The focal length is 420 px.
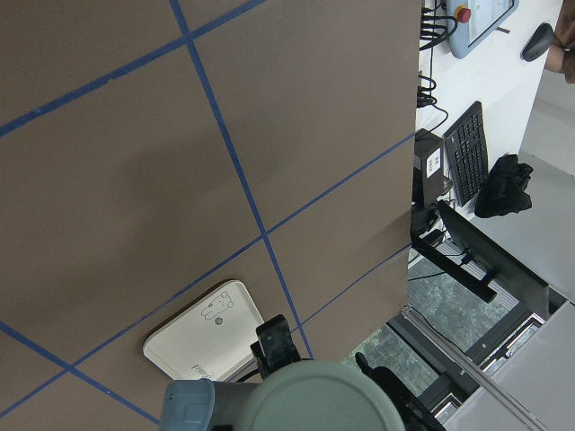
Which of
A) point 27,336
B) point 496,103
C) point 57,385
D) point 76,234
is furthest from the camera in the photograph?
point 496,103

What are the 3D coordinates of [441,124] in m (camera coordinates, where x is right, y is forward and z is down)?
(0.410, 1.111, -0.248)

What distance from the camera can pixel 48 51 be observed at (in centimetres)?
42.1

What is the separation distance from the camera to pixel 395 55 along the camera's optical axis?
717mm

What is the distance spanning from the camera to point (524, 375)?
156.6cm

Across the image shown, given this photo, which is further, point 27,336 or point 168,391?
point 27,336

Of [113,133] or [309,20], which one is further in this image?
[309,20]

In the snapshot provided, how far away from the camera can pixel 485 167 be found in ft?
4.704

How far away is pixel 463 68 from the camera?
1.025 metres

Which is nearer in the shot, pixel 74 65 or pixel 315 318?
pixel 74 65

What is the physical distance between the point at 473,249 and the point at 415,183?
10.48 inches

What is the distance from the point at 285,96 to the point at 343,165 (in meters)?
0.226

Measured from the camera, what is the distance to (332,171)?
799 millimetres

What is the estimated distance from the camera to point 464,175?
4.505ft

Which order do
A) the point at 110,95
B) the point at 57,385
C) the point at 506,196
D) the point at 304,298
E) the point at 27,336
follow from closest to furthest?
the point at 110,95 → the point at 27,336 → the point at 57,385 → the point at 304,298 → the point at 506,196

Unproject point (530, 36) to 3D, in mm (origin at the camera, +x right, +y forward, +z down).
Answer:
(663, 1132, -494)

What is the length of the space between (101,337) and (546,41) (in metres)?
1.333

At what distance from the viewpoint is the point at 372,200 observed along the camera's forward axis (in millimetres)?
941

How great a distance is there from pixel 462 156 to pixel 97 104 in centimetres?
110.8

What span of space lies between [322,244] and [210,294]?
0.895 ft

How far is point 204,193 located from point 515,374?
4.934ft

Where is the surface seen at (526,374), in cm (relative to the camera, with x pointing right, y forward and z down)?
(89.9, 156.6, 59.5)

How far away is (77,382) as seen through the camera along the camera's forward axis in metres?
0.722
